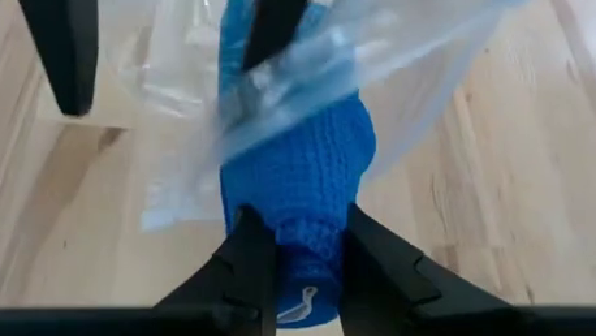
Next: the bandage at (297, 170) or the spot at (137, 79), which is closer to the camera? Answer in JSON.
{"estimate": "bandage at (297, 170)"}
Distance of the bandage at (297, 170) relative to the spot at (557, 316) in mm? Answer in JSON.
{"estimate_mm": 63}
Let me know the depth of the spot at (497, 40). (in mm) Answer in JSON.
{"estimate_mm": 276}
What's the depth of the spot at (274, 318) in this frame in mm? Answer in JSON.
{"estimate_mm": 88}
